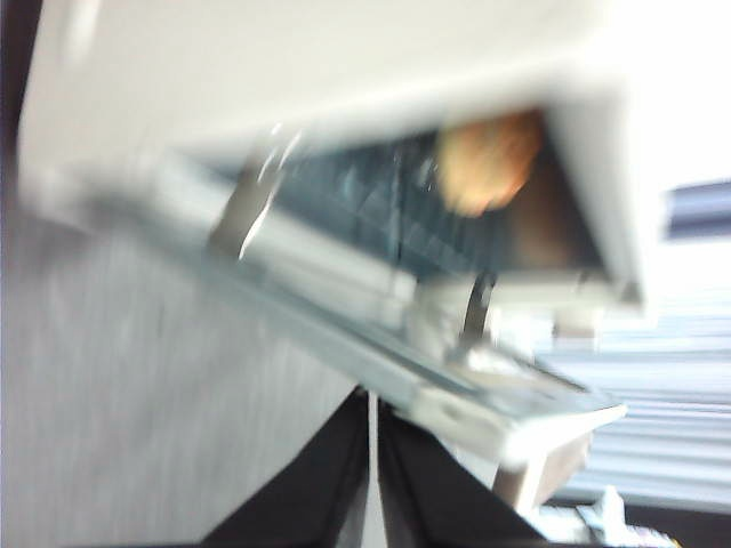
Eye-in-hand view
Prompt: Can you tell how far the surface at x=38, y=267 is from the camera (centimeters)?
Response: Somewhere near 20.5cm.

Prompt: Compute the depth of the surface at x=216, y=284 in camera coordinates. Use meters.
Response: I'd say 0.143m.

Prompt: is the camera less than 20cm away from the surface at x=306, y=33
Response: Yes.

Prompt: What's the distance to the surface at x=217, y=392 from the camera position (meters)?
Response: Around 0.284m.

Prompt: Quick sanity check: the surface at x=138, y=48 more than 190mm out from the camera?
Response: No.

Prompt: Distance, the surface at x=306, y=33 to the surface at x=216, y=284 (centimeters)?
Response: Estimated: 6.9cm.

